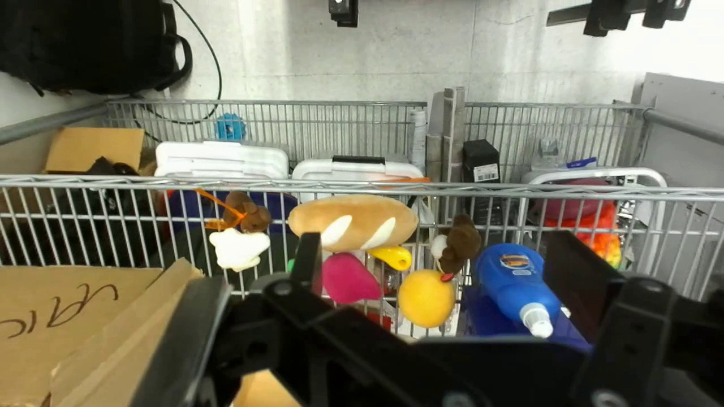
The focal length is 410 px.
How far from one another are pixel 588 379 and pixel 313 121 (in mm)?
1043

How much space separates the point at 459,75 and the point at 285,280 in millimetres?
1107

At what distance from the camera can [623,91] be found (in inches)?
43.76

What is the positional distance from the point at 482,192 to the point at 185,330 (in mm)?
410

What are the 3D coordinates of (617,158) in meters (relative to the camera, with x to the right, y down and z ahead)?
(0.667, -0.116, 1.080)

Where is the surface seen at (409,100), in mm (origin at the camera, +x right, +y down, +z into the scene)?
(135, -287, 1156)

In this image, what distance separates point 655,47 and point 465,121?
53.2 centimetres

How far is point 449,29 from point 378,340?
1126mm

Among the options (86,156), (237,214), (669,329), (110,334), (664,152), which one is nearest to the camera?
(669,329)

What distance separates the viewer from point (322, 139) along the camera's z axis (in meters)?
1.10

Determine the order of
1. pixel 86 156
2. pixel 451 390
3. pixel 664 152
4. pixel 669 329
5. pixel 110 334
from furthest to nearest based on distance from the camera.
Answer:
pixel 664 152, pixel 86 156, pixel 110 334, pixel 669 329, pixel 451 390

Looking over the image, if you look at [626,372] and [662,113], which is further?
[662,113]

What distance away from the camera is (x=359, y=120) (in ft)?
3.56

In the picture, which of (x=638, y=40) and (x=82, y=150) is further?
(x=638, y=40)

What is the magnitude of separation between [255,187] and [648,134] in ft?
3.27

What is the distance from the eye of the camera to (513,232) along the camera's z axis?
0.51 m

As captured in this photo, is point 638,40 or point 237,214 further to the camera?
point 638,40

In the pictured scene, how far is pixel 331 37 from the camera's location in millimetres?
1101

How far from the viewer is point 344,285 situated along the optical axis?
476 millimetres

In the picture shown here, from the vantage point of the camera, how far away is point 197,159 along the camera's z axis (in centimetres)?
91.2

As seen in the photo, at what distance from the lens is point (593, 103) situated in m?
1.13

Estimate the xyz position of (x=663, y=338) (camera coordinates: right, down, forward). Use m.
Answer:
(0.064, 0.029, 0.088)

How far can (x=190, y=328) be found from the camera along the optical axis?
0.10 metres
